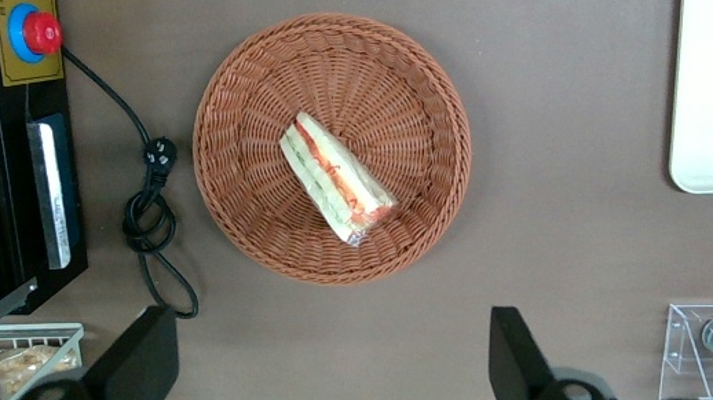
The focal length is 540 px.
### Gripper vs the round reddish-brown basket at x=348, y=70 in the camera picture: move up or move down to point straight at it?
up

